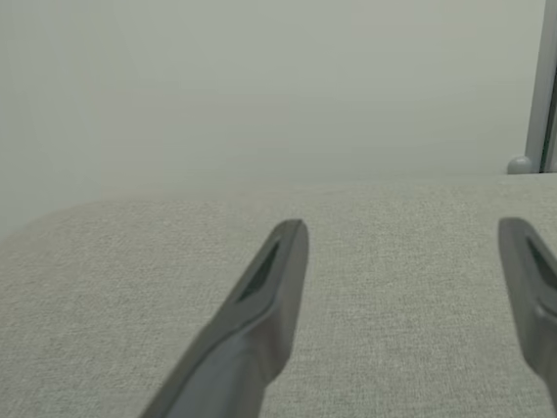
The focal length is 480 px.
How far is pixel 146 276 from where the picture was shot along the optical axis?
357 millimetres

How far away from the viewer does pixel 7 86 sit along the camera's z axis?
80.4 centimetres

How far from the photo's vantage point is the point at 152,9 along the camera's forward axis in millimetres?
703

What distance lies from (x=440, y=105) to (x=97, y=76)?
0.499m

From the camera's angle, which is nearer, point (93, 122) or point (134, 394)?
point (134, 394)

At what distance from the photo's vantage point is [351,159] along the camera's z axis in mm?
765

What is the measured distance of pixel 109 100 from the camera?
78.6cm

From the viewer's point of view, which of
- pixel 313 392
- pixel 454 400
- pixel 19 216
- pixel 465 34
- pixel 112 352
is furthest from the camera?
pixel 19 216

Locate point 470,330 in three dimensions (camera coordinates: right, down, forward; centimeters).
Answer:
(10.4, 6.8, 24.9)

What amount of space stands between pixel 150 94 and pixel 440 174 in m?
0.457

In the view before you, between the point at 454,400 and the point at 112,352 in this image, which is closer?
the point at 454,400

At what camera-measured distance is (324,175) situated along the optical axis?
78.8 cm

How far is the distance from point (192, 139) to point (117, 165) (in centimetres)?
13.3

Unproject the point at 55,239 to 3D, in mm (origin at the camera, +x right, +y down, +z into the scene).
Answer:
(-172, 24, 440)

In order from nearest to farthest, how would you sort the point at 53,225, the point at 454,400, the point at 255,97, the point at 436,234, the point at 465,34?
the point at 454,400 < the point at 436,234 < the point at 53,225 < the point at 465,34 < the point at 255,97

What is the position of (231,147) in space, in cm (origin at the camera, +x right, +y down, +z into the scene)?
(-6.9, -9.6, 79.2)

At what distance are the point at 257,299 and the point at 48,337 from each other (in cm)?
27.6

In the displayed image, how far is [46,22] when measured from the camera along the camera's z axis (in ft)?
2.429

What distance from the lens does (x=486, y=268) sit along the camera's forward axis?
0.954 ft

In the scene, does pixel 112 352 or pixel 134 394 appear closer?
pixel 134 394

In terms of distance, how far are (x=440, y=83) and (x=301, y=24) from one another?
0.213m

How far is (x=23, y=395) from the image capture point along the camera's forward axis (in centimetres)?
28.4

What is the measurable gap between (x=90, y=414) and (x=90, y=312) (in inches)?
3.33
